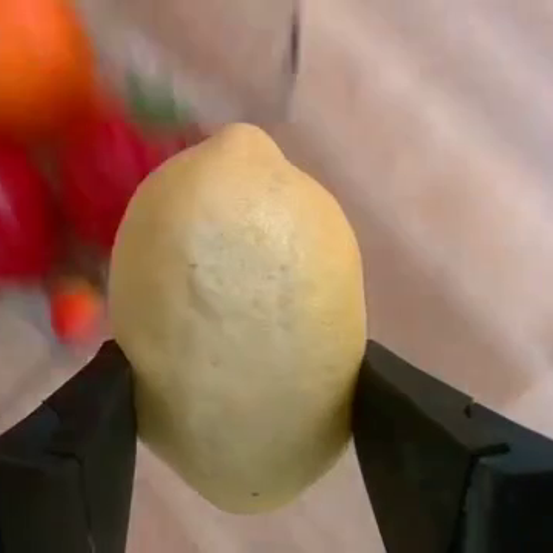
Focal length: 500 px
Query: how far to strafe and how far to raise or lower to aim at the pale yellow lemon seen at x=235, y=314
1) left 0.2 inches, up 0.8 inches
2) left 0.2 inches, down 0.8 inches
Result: 1) left 0.2 inches, up 0.8 inches
